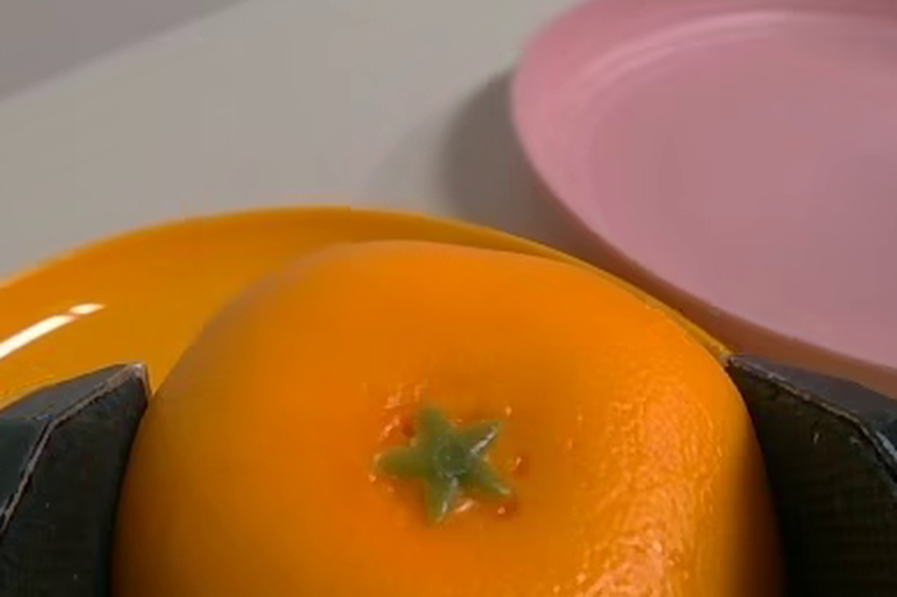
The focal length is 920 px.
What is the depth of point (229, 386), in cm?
8.7
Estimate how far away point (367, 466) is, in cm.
8.0
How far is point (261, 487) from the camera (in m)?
0.08
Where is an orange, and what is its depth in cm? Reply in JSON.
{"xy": [450, 563], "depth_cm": 7.4}
